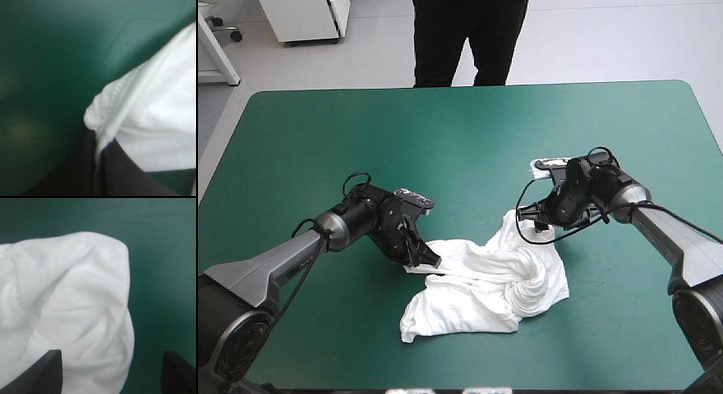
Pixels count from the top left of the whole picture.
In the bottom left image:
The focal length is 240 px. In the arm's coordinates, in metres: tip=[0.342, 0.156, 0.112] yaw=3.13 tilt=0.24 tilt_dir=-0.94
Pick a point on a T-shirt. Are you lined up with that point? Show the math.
T-shirt: at (65, 310)
Where the gripper would land: (114, 359)
Gap right in the image ≈ -0.027 m
Gap up in the image ≈ 0.026 m
Image right, in the arm's axes = (cos(yaw), sin(yaw)) = (cos(3.13), sin(3.13)) = (-1.000, 0.012)
Image up, in the arm's axes = (-sin(yaw), cos(yaw)) = (-0.012, -1.000)
Move = gap right × image right + gap up × image up = -0.027 × (-1.000, 0.012) + 0.026 × (-0.012, -1.000) = (0.027, -0.026) m
Goal = tip + move = (0.342, 0.156) + (0.027, -0.026) = (0.369, 0.130) m
Length of the move = √(0.027² + (-0.026)²) = 0.037 m
Lined up (within 0.02 m)? 0.037 ≥ 0.02, so no
